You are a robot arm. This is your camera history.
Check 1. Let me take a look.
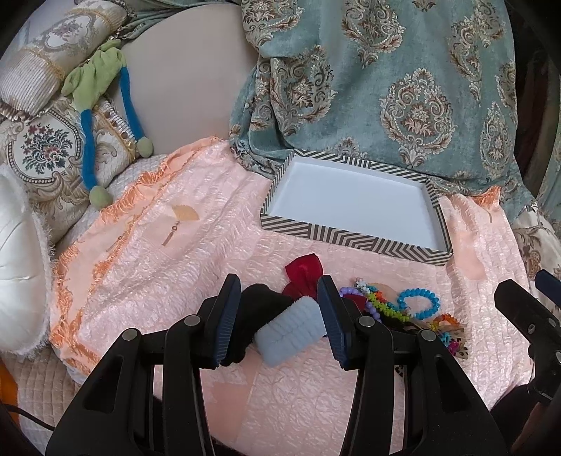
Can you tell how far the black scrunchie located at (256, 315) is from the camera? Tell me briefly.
The depth is 21.3 cm.

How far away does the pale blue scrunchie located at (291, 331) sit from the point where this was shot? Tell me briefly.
Maybe 20.0 cm.

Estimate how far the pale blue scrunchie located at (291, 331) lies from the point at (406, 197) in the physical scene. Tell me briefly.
Approximately 38.0 cm.

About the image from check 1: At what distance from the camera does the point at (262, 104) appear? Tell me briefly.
The depth is 44.3 cm.

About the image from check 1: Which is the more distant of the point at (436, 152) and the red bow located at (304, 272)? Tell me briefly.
Probably the point at (436, 152).

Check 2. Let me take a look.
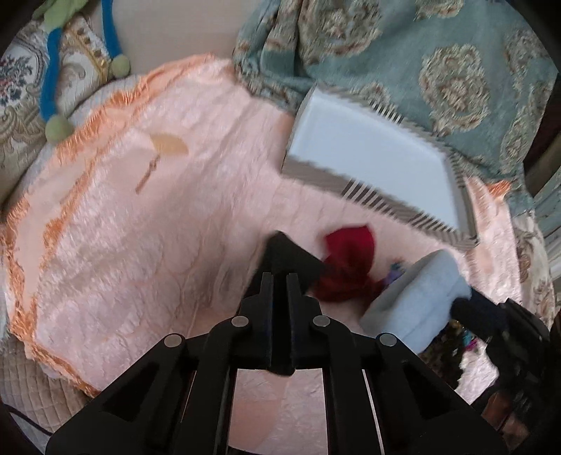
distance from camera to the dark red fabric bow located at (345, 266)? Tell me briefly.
Its depth is about 19.2 cm.

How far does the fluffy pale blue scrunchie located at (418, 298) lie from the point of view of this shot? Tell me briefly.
Maybe 10.4 cm.

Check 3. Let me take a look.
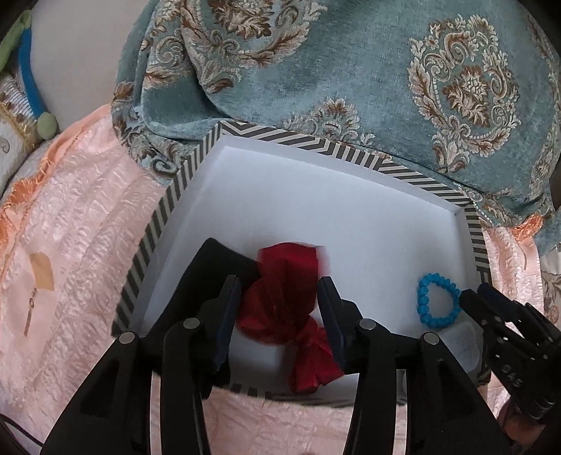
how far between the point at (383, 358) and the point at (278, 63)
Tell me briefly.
Around 27.3 cm, point to point.

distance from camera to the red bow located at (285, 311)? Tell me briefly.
It's about 13.2 cm away.

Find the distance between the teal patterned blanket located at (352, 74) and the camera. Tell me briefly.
I'd say 19.9 cm.

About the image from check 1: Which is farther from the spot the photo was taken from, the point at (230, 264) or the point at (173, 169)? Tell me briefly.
That's the point at (173, 169).

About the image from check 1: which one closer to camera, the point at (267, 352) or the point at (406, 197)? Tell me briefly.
The point at (267, 352), I think.

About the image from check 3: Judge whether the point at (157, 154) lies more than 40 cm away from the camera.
no

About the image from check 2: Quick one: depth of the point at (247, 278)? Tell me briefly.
Estimated at 18.6 cm.

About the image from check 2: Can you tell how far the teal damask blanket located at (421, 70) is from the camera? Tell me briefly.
27.6 cm.

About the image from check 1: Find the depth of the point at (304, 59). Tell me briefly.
Close to 38.0 cm.

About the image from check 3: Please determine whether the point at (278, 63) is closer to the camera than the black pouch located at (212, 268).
no

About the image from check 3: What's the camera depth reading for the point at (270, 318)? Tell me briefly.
It's roughly 12.7 cm from the lens.

